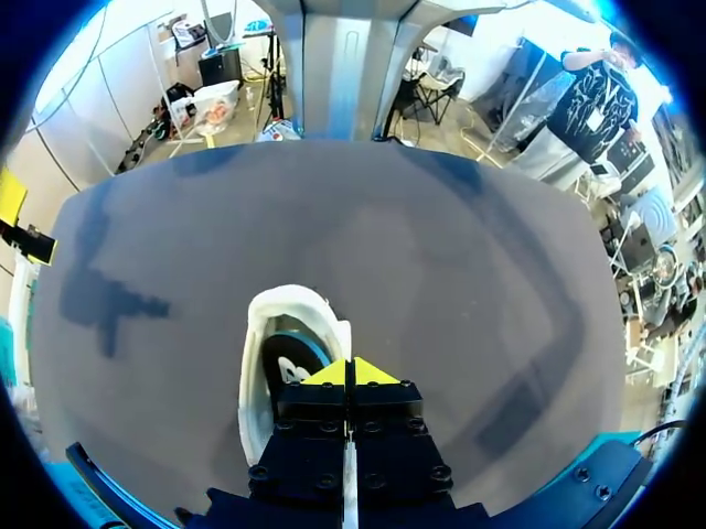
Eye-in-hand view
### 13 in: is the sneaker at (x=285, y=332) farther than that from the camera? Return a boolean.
False

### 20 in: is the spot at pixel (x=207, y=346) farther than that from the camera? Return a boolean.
False

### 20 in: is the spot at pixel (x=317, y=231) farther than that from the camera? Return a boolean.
False

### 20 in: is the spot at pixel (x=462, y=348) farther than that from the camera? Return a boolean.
False

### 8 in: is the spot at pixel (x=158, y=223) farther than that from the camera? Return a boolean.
True

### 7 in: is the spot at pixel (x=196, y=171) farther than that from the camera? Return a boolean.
True

